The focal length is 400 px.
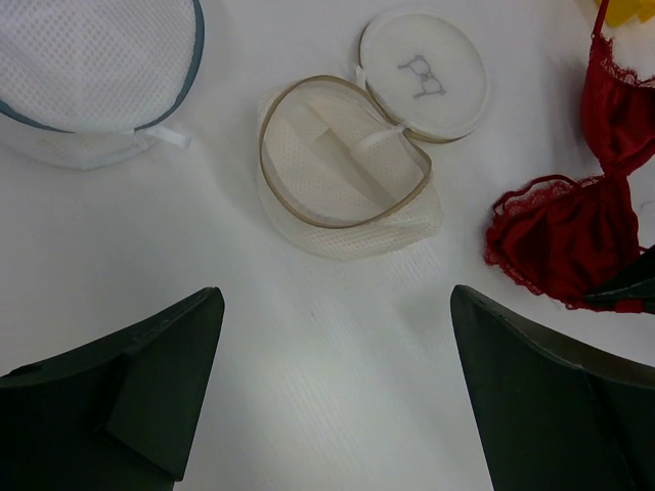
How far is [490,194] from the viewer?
436 millimetres

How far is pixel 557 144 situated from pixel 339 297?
31.6 centimetres

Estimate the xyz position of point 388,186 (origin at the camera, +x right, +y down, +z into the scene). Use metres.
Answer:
(0.052, -0.055, 0.370)

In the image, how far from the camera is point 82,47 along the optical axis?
261 millimetres

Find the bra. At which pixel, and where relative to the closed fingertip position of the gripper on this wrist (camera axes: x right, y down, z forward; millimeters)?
(562,240), offset (235, -25, 259)

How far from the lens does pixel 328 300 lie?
1.260 feet

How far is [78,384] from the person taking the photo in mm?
68

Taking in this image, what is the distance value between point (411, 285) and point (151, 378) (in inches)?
13.07

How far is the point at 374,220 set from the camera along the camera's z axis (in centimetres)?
32.7

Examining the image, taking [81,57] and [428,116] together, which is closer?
[81,57]

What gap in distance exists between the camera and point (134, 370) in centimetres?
8.7

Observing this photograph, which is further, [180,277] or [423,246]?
[423,246]

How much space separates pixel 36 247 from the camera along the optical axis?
0.339 m

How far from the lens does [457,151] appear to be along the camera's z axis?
0.436 m

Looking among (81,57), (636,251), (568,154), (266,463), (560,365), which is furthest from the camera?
(568,154)

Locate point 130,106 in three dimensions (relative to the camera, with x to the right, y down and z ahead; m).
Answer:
(-0.147, -0.101, 0.288)

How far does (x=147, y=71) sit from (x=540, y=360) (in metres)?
0.309

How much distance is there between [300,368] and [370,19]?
0.378 meters
